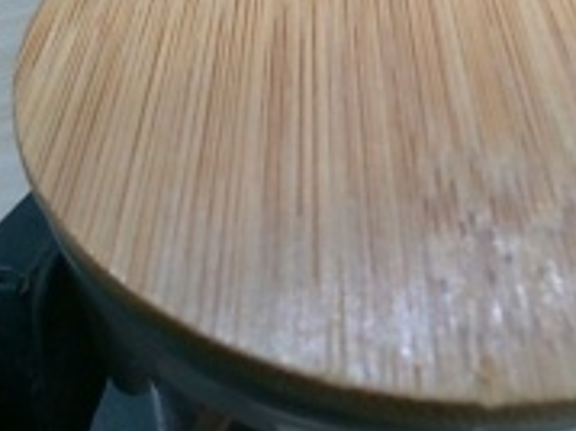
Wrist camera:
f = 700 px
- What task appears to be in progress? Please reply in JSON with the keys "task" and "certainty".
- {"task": "possibly approaching or handling a round container with a wooden-looking top", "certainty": "low"}
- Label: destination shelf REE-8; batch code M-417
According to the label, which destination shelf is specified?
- The destination shelf specified on the label is REE-8.
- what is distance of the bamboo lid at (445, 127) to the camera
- about 4.4cm
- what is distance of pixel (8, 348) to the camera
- about 6.8cm
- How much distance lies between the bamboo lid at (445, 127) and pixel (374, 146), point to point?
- about 0.5cm
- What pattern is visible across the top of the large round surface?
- It has a pattern of fine, roughly parallel light and dark brown lines resembling wood or bamboo grain.
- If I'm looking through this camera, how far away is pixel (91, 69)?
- about 5.0cm
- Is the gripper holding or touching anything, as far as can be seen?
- It cannot be confirmed from this view, as no clear contact between a gripper and an object is visible.
